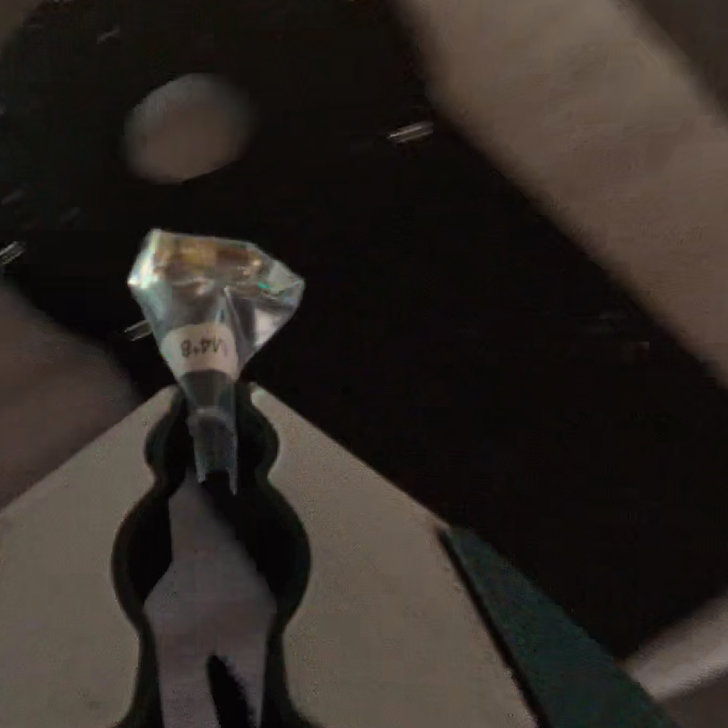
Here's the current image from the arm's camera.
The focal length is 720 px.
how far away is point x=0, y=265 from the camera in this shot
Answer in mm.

about 228 millimetres

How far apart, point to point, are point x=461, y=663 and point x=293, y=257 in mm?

about 167 millimetres

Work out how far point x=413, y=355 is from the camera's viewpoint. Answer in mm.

about 216 millimetres

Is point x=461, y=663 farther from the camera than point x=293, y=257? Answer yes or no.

no

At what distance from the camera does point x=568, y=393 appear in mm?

about 211 millimetres

